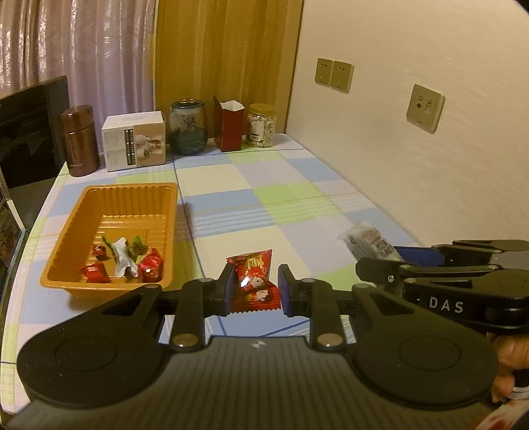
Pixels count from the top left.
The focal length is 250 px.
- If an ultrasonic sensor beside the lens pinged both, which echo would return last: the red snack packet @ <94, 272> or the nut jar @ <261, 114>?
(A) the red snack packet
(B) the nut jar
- B
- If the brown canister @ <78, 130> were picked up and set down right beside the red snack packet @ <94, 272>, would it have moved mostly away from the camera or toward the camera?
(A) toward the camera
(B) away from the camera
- A
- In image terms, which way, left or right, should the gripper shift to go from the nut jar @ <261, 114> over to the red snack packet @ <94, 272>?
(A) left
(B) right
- A
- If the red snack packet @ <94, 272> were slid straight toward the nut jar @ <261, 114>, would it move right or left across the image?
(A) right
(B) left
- A
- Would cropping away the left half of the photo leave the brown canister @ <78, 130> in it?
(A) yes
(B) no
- B
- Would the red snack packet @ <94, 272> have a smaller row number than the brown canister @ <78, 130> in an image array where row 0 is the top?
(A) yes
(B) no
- B
